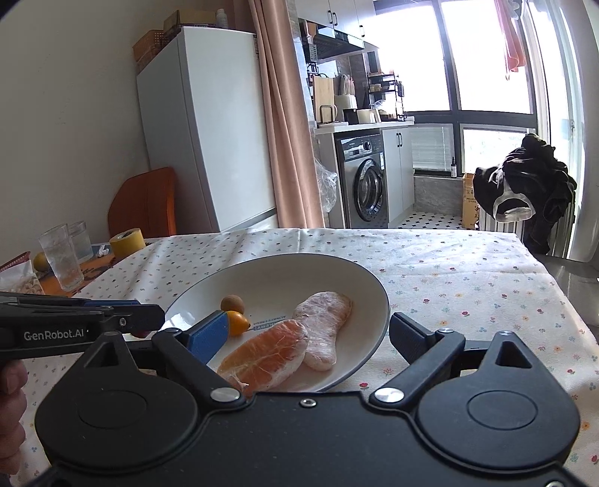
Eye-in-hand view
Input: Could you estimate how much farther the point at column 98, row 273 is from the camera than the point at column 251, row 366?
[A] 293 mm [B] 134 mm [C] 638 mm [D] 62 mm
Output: A
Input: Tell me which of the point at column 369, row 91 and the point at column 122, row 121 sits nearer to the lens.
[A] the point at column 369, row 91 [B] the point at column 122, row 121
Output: B
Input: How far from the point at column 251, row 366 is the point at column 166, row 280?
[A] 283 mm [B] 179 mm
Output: A
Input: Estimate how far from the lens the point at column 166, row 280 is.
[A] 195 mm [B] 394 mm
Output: B
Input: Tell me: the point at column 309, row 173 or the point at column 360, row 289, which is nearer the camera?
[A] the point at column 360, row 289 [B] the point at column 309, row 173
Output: A
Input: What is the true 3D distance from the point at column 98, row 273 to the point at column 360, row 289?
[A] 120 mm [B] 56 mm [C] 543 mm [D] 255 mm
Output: C
